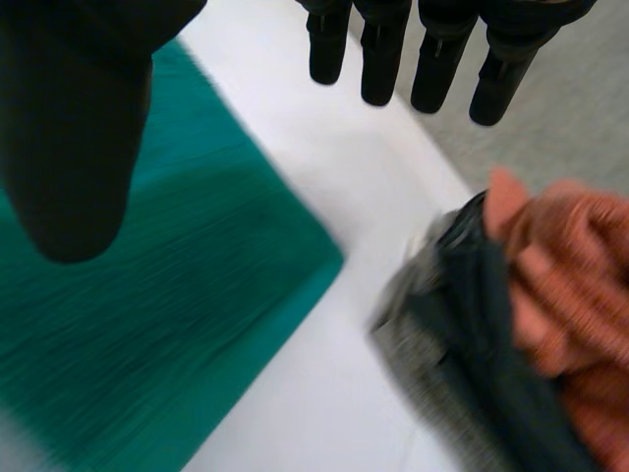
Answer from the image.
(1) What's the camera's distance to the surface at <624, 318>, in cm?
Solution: Roughly 18 centimetres from the viewpoint.
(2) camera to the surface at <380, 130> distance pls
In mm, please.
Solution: Its depth is about 458 millimetres.
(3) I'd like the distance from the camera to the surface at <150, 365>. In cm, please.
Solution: Roughly 14 centimetres from the viewpoint.
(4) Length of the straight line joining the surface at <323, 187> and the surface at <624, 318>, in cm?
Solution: About 20 centimetres apart.
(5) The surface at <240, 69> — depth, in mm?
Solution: Close to 309 millimetres.
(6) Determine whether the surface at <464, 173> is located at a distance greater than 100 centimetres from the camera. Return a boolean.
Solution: False
